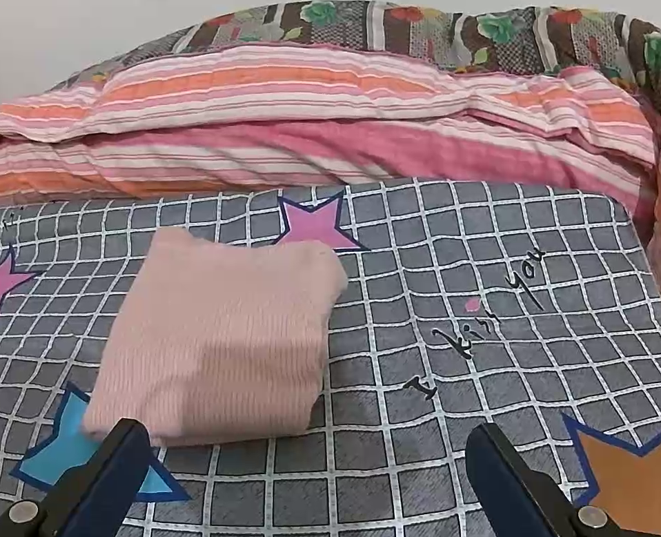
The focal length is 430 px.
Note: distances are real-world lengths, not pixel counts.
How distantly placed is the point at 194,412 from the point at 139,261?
12.01 inches

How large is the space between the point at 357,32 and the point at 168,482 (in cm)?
61.6

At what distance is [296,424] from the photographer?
0.26m

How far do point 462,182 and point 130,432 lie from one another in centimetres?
48.0

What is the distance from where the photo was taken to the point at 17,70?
759 mm

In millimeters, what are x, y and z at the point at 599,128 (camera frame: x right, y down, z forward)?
(358, -195, 464)

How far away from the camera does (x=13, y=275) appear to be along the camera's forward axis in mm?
488

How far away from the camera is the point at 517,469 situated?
0.08m

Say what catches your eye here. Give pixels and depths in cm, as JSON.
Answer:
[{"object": "grey checked blanket", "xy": [439, 337], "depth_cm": 37.5}, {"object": "pink ribbed garment", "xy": [225, 344], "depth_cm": 31.1}]

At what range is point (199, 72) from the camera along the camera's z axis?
1.753 ft

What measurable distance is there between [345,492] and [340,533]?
0.03m

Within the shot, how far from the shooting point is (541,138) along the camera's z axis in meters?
0.49

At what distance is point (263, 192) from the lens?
542 millimetres

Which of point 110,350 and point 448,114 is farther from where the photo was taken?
point 448,114

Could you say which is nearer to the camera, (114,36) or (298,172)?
(298,172)

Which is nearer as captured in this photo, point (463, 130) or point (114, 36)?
point (463, 130)

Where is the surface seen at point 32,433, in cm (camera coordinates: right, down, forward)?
(-25.9, 13.8, 28.4)

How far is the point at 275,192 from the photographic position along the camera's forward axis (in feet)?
1.75
